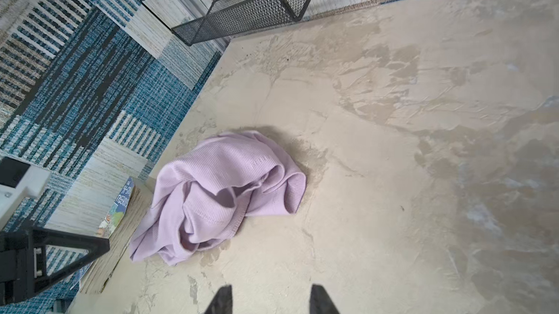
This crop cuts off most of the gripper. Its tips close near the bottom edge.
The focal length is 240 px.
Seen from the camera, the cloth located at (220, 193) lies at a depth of 286 millimetres.
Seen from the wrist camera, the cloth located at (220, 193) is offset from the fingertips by 56 millimetres left.
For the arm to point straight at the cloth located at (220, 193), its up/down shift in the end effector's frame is 71 millimetres down.
